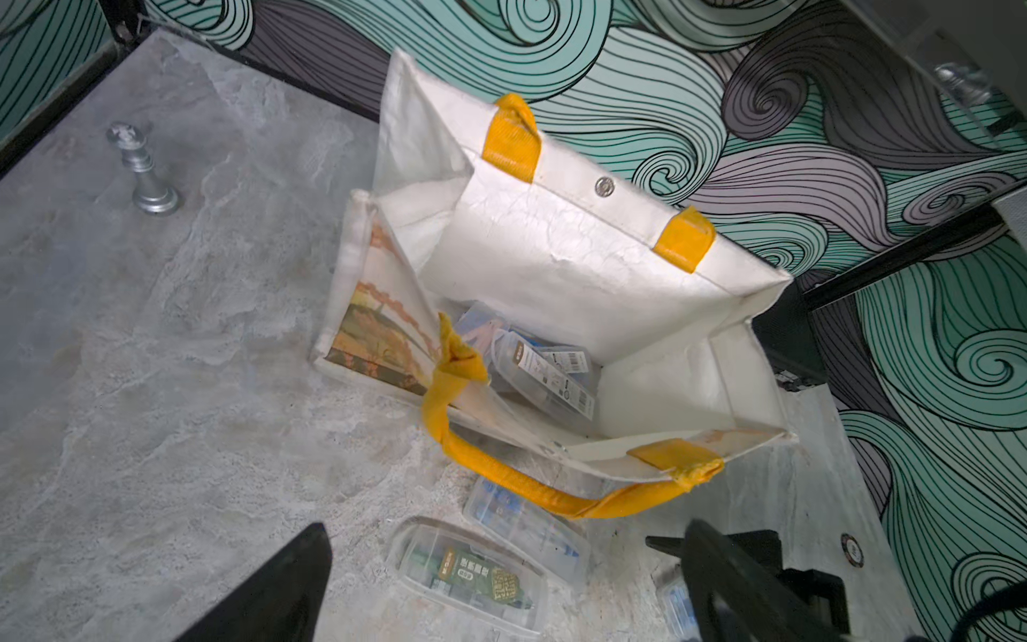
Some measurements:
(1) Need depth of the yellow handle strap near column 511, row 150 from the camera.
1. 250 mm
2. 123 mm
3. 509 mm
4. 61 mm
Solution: 1.
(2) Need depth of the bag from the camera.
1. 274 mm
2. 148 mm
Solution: 1.
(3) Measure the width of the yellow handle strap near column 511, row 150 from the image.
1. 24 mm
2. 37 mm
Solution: 2.
